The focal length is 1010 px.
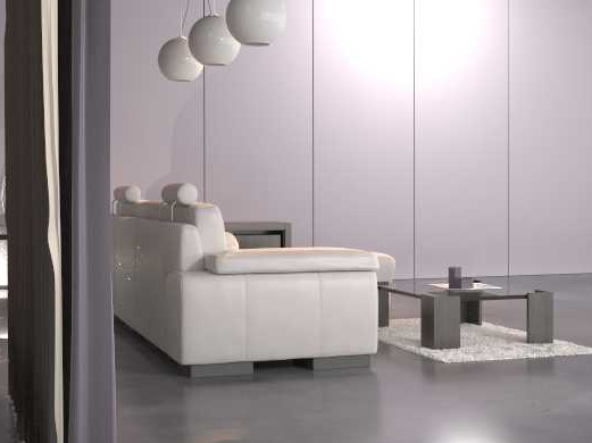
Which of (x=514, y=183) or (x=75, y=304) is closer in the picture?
(x=75, y=304)

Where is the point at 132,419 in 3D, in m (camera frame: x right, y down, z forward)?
(-0.58, 0.71, 3.61)

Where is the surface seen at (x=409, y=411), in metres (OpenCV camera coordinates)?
(0.42, 0.70, 3.72)

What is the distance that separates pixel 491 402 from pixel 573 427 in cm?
46

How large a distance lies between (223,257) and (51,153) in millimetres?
2214

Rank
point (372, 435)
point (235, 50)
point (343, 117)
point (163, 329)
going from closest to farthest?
1. point (372, 435)
2. point (163, 329)
3. point (235, 50)
4. point (343, 117)

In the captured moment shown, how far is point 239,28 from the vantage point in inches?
196

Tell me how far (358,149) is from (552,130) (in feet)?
6.79

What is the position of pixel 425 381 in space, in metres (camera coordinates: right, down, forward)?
(0.56, 0.68, 4.32)

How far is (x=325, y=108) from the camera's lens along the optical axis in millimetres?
9048

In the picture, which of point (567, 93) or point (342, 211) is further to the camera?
point (567, 93)

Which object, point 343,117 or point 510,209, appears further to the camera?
point 510,209

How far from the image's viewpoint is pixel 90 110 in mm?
2711

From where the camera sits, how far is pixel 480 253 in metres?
9.59

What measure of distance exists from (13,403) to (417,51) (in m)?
6.31

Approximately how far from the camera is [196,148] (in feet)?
28.4

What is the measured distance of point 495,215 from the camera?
964cm

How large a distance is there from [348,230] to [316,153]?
754 mm

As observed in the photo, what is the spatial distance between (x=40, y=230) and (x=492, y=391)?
2.23 meters

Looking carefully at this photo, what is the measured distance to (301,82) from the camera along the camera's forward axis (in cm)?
897

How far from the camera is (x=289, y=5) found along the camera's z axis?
8912 millimetres

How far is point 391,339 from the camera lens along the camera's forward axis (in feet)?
17.8

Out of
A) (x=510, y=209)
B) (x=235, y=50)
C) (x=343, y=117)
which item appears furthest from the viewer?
(x=510, y=209)
